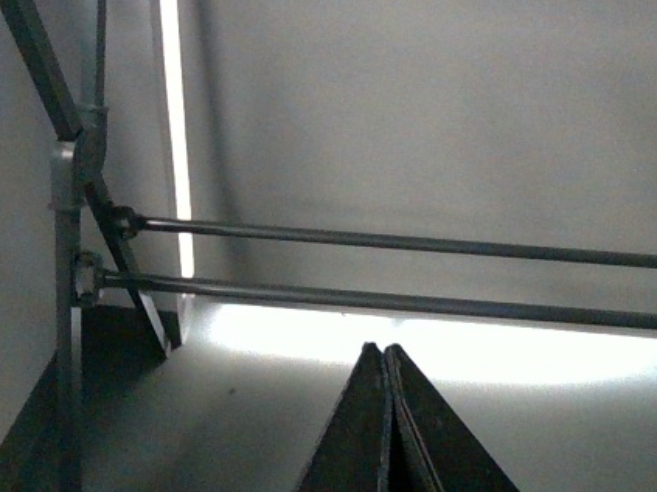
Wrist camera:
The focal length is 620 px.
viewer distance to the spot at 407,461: 8.0 centimeters
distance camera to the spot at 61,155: 87.0 centimeters
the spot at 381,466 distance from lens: 7.4 centimeters
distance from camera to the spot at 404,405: 8.2 centimeters
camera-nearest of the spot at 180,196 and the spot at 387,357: the spot at 387,357
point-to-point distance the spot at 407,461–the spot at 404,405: 0.7 centimeters
